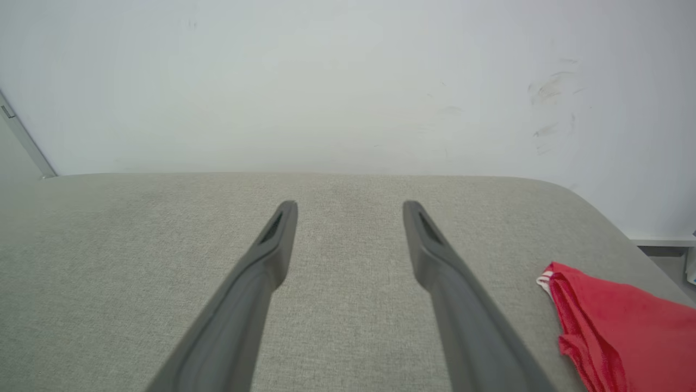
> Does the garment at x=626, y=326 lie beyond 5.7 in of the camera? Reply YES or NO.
YES
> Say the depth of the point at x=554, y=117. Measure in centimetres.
55.5 cm
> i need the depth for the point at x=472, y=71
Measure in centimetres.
53.0 cm
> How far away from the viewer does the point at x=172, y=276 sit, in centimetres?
27.7 cm
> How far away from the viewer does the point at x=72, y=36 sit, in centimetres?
57.7 cm
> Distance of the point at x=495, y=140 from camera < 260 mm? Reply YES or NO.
NO
